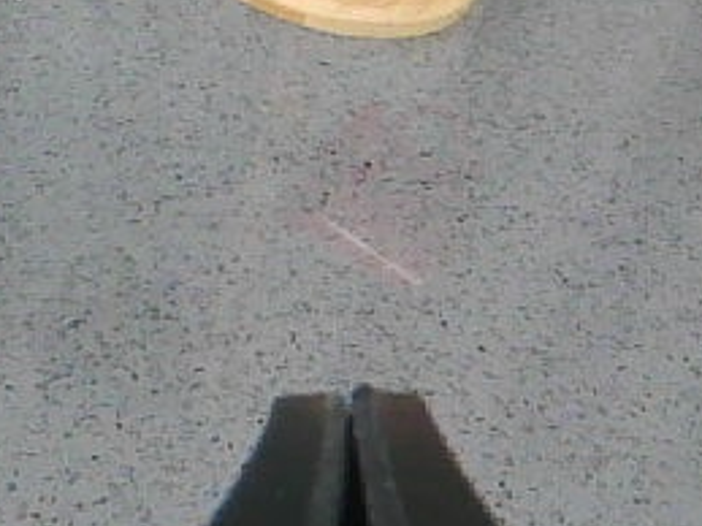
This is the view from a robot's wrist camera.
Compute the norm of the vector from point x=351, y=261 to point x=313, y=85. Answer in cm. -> 9.7 centimeters
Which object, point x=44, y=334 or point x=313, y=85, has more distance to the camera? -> point x=313, y=85
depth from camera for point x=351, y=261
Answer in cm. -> 42.3 centimeters
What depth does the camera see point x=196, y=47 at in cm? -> 49.1 centimeters
